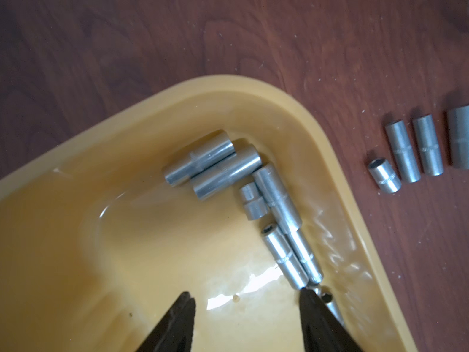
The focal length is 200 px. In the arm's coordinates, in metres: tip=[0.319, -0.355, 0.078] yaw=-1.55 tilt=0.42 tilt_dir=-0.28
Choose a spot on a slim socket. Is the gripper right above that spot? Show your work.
Slim socket: pixel (284, 258)
Going straight down, the gripper lands at: (240, 243)
Error right in the image ≈ 0.033 m
Error up in the image ≈ -0.010 m
Image right, in the arm's axes = (cos(yaw), sin(yaw)) = (cos(-1.55), sin(-1.55)) = (0.021, -1.000)
Image up, in the arm's axes = (-sin(yaw), cos(yaw)) = (1.000, 0.021)
Move = error right × image right + error up × image up = 0.033 × (0.021, -1.000) + (-0.010) × (1.000, 0.021) = (-0.009, -0.033) m
Target = tip + move = (0.319, -0.355) + (-0.009, -0.033) = (0.310, -0.388) m
Distance to move = √((-0.009)² + (-0.033)²) = 0.034 m
Lined up (within 0.02 m)? 0.034 ≥ 0.02, so no
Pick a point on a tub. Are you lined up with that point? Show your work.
Tub: pixel (230, 249)
Going straight down, the gripper lands at: (240, 243)
Error right in the image ≈ -0.008 m
Error up in the image ≈ -0.004 m
Image right, in the arm's axes = (cos(yaw), sin(yaw)) = (cos(-1.55), sin(-1.55)) = (0.021, -1.000)
Image up, in the arm's axes = (-sin(yaw), cos(yaw)) = (1.000, 0.021)
Move = error right × image right + error up × image up = -0.008 × (0.021, -1.000) + (-0.004) × (1.000, 0.021) = (-0.004, 0.008) m
Target = tip + move = (0.319, -0.355) + (-0.004, 0.008) = (0.315, -0.347) m
Distance to move = √((-0.004)² + 0.008²) = 0.009 m
Lined up (within 0.02 m)? 0.009 < 0.02, so yes
